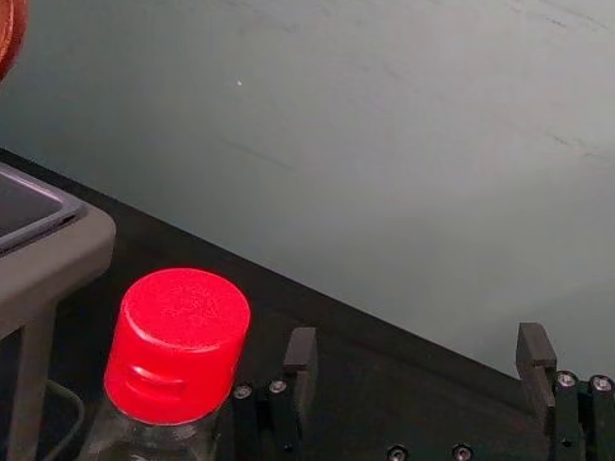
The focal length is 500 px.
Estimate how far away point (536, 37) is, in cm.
60.0
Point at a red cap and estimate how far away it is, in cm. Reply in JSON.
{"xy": [184, 318], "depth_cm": 11.0}
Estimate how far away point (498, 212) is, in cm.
67.4
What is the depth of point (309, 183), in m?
0.715
